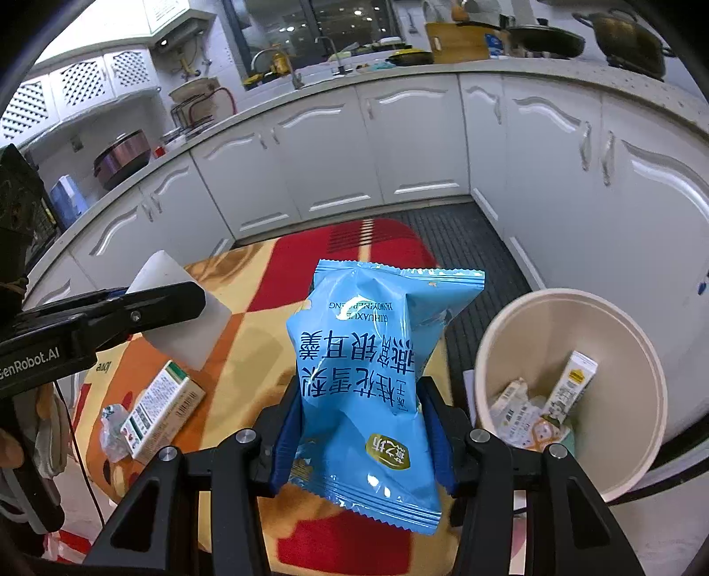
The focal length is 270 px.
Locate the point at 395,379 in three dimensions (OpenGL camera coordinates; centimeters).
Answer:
(1.4, -2.3, -9.5)

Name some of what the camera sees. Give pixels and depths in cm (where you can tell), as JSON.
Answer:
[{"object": "crumpled clear wrapper", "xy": [111, 427]}, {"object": "round cream bin", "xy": [638, 349]}, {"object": "blue snack bag", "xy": [367, 377], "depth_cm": 10.2}]

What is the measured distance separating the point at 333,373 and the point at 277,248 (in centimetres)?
30.8

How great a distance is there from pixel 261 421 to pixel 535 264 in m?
0.88

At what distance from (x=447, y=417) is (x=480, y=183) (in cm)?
128.3

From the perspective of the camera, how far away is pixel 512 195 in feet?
2.47

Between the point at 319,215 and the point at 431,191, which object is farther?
the point at 319,215

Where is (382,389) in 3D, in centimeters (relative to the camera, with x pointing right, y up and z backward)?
(1.0, -2.8, -9.8)

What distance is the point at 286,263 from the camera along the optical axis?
33.6cm

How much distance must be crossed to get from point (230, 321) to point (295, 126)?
1159 mm

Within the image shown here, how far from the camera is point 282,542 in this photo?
0.425 ft

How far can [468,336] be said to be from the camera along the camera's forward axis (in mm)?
797

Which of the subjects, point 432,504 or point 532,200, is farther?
point 532,200

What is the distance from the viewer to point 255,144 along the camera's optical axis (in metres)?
1.08

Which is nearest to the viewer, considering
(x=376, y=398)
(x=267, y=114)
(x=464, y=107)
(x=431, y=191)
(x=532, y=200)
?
(x=376, y=398)

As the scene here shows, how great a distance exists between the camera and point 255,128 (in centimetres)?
102.2

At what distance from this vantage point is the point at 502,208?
880mm

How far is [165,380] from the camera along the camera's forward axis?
0.701 feet
